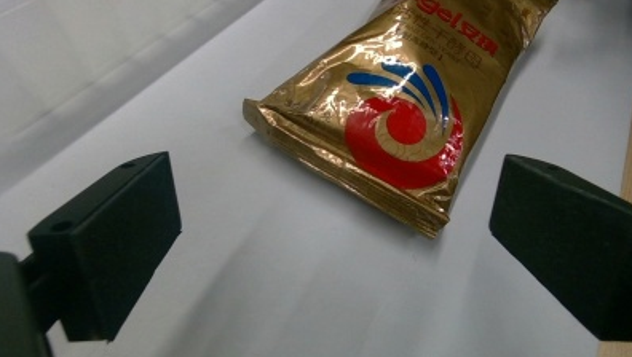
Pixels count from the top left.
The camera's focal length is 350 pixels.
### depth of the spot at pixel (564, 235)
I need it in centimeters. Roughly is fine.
Around 7 cm.

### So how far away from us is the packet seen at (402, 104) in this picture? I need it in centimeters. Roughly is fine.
Around 15 cm.

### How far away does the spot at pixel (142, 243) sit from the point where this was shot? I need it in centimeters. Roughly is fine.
Around 8 cm.

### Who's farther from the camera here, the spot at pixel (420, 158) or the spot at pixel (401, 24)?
The spot at pixel (401, 24).

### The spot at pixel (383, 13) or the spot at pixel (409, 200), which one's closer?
The spot at pixel (409, 200).

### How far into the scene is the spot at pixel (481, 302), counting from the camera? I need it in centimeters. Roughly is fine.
Around 13 cm.

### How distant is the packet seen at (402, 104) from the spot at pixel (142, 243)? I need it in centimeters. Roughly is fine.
Around 11 cm.

